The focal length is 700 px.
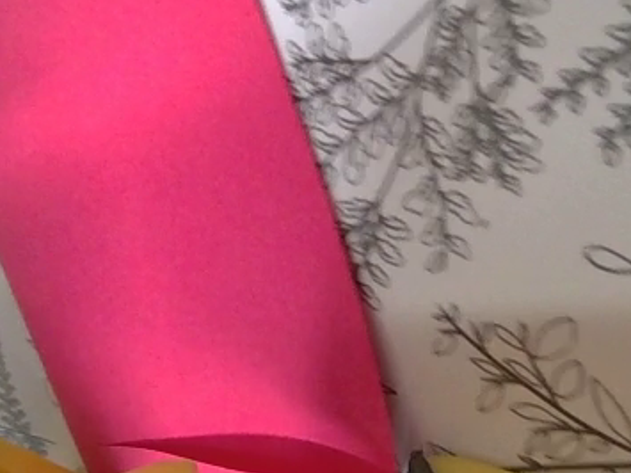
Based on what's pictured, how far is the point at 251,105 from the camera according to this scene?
3.86 inches

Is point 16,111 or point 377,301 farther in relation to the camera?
point 16,111

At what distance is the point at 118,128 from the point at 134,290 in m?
0.030

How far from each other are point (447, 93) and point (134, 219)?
66 mm

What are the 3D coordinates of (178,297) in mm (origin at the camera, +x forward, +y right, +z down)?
(120, -24, 11)

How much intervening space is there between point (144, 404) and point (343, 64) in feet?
0.271

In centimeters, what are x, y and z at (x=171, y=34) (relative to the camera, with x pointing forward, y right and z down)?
(10.5, -2.2, -3.1)

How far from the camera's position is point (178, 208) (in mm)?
114

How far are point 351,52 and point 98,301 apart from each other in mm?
79

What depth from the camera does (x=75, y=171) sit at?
0.131 m

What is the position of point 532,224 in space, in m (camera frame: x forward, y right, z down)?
(0.076, 0.024, -0.001)

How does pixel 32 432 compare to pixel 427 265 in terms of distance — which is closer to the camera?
pixel 427 265

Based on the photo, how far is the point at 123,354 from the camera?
0.137 m

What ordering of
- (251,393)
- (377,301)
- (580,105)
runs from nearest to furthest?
(580,105) → (377,301) → (251,393)

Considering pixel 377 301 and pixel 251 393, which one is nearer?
pixel 377 301

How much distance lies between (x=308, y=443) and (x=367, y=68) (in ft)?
0.190

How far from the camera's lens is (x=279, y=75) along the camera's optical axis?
0.093 meters

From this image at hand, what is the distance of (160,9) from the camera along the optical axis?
105mm

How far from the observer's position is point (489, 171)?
0.255ft

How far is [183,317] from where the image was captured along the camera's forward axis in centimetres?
12.1

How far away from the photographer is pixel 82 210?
133mm

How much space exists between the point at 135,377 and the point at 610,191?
98 mm

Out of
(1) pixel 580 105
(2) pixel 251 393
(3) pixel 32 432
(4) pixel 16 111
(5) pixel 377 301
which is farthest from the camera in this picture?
(3) pixel 32 432
